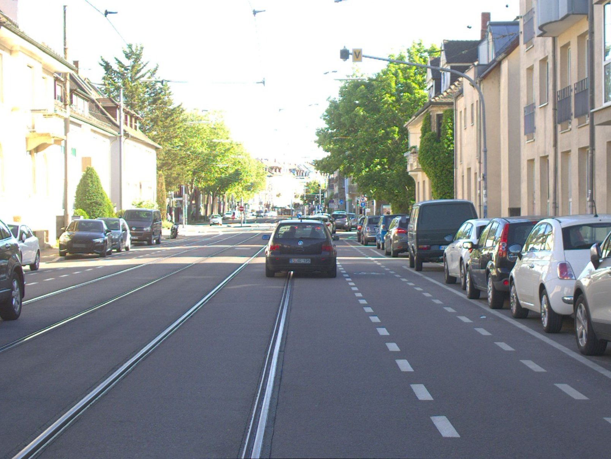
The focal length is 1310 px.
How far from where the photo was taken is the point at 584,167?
1282 inches

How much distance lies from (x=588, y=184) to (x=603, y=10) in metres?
4.37

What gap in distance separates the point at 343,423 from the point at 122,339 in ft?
22.1

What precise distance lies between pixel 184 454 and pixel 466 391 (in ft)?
12.2

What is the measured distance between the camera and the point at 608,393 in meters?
11.4

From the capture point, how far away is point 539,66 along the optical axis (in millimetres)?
38887

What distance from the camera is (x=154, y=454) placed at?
821cm

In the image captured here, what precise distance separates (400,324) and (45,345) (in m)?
5.27

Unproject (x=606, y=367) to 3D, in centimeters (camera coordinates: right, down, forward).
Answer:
(305, 139, 1326)

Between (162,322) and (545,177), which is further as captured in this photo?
(545,177)

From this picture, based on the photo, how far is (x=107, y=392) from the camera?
11.2 metres

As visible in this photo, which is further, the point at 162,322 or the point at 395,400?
the point at 162,322

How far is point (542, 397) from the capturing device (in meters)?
11.0

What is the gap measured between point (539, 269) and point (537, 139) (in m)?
21.9

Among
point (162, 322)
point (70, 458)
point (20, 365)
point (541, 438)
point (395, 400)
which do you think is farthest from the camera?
point (162, 322)

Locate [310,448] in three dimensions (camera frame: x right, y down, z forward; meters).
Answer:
(0.03, 1.40, 8.47)

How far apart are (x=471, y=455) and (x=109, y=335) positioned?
847 centimetres

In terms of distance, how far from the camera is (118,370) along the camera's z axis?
12.8 m

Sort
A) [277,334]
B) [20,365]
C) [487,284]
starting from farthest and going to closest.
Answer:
[487,284]
[277,334]
[20,365]

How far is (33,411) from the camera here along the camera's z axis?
10.2 m

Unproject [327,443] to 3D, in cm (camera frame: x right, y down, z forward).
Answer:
(15, 142, 878)

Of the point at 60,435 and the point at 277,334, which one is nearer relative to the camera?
the point at 60,435

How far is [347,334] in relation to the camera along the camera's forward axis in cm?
1653
